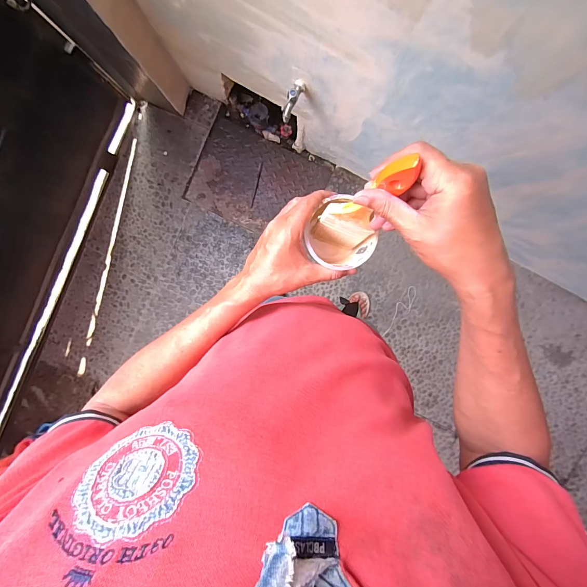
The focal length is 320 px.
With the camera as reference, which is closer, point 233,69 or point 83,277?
point 233,69

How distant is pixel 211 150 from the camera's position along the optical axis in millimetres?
1395

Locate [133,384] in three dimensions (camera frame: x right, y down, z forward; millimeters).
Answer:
(-186, 106, 379)

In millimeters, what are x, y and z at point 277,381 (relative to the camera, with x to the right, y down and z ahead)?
(-13, 74, 275)

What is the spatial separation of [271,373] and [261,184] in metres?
1.246

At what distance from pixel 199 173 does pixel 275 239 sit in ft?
3.888

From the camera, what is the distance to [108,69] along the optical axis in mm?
1209

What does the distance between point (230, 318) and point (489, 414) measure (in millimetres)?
298

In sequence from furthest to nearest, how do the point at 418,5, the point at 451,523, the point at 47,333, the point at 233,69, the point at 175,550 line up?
the point at 47,333
the point at 233,69
the point at 418,5
the point at 451,523
the point at 175,550

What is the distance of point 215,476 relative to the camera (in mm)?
190

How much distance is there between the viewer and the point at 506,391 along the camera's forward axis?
12.13 inches

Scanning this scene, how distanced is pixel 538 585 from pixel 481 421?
0.455ft

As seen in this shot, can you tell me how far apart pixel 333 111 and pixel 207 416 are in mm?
947

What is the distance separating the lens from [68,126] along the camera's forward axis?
120.2cm

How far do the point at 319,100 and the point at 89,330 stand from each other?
4.658 ft

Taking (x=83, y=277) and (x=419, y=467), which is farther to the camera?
(x=83, y=277)

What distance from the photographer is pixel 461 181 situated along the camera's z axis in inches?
9.22

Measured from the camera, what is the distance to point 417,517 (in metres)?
0.198

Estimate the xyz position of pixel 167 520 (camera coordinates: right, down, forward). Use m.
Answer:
(-0.066, 0.119, 0.171)

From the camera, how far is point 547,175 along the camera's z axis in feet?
2.406

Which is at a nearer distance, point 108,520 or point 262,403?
point 108,520

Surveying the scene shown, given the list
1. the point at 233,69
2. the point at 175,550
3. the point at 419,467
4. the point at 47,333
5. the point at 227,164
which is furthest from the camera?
the point at 47,333

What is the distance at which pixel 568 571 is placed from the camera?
23.3cm
